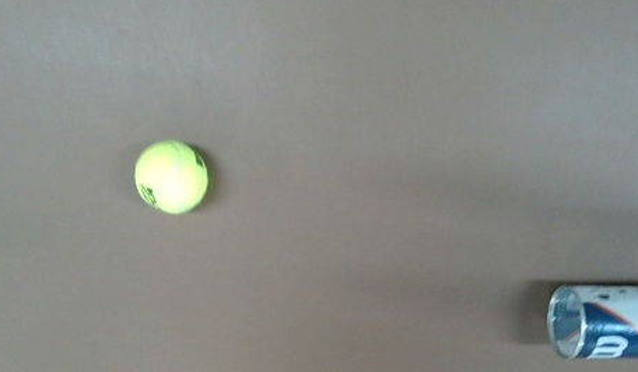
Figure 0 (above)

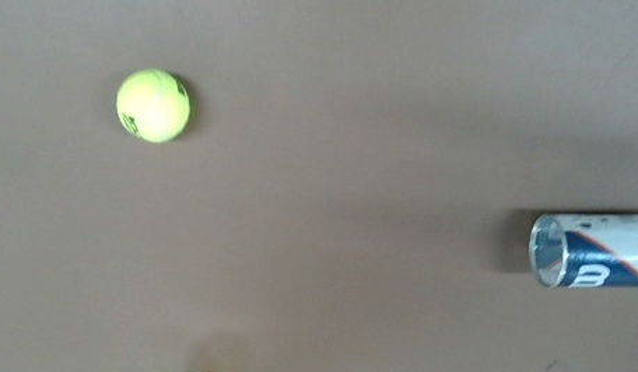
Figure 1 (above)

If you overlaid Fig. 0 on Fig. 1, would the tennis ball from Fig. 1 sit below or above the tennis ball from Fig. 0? Above.
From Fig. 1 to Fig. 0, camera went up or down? Up.
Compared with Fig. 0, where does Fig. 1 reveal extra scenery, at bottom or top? Bottom.
